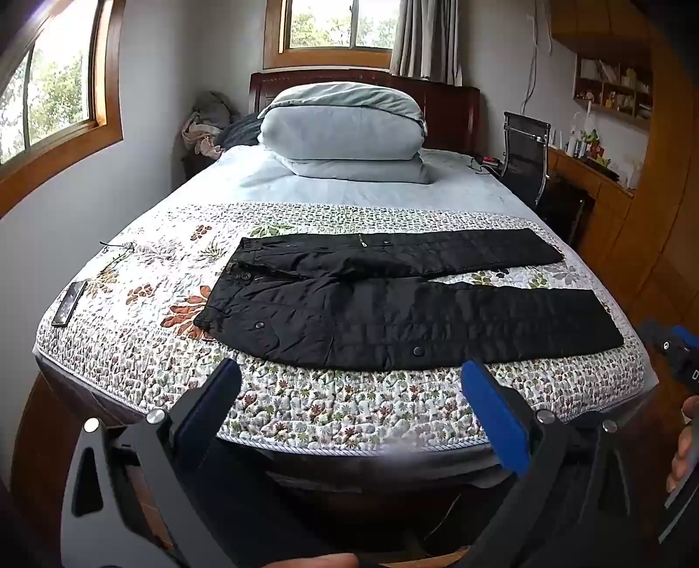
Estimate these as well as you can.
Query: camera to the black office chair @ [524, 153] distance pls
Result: 1.26 meters
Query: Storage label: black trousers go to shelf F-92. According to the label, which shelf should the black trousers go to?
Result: The black trousers should go to shelf F-92.
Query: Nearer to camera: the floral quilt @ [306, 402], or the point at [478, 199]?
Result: the floral quilt @ [306, 402]
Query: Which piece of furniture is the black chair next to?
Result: The wooden desk
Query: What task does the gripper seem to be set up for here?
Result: Folding a pair of trousers
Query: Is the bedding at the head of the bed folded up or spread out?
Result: It is folded up in a stack.
